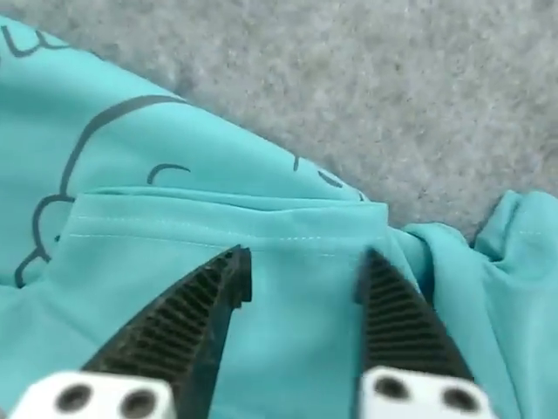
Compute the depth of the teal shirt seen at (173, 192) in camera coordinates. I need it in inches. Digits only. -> 5.3
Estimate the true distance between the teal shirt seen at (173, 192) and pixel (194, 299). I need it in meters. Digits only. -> 0.044
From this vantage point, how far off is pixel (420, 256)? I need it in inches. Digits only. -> 5.3
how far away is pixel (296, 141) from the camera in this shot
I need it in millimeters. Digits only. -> 145
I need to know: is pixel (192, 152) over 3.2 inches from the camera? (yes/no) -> yes
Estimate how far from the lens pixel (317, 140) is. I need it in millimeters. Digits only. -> 145
